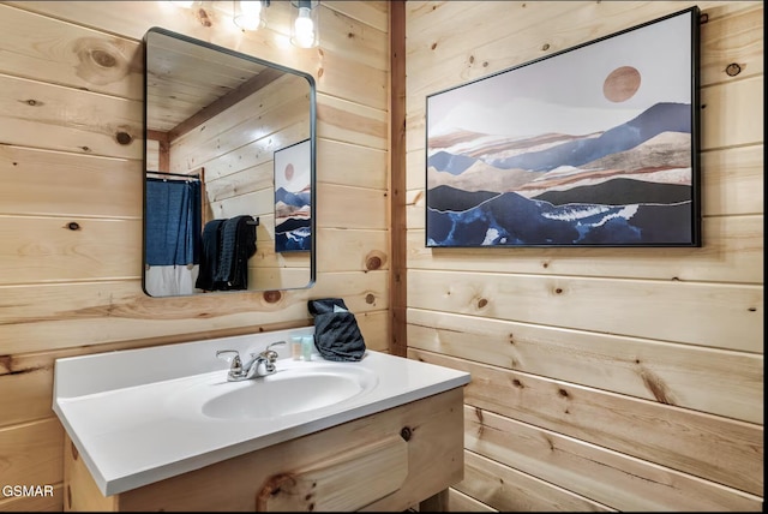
Question: I want to know how far the folded towel near (336, 330) is from the camera.
Answer: approximately 160 cm

Question: The mountain painting near (573, 147) — depth?
Answer: approximately 142 cm

Question: Tell me the distance from the viewpoint to the bathroom sink near (211, 410).
Answer: approximately 128 cm

Question: The bathroom sink near (211, 410) to the mountain painting near (573, 147), how far?
Answer: approximately 105 cm

Question: What is the depth value of the surface at (534, 329)?
Answer: approximately 152 cm

Question: Estimate how far the folded towel near (336, 330) lies from the surface at (557, 87) in the physical scene.
Answer: approximately 86 cm

Question: I want to know how far the surface at (288, 339) is from the camera.
Answer: approximately 161 cm

Question: How far would I have to move to get from the surface at (288, 339) to the surface at (145, 118) in a straight line?
Answer: approximately 67 cm

